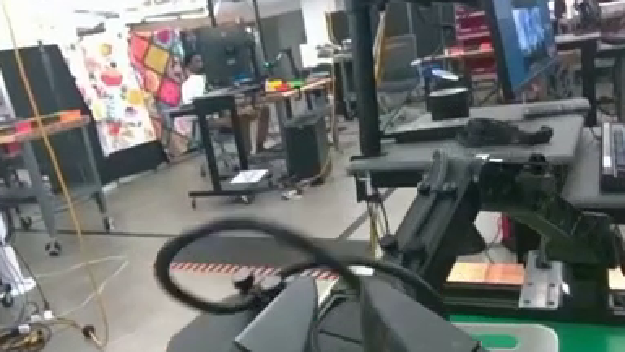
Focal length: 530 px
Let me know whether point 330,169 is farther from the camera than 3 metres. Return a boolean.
True
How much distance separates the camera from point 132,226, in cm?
~442.6 centimetres.
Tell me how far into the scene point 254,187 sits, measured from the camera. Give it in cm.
~462.2 centimetres.
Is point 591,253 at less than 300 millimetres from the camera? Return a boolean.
False
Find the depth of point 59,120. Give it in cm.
~430.9 centimetres.
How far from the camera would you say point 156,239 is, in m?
~4.054 metres.
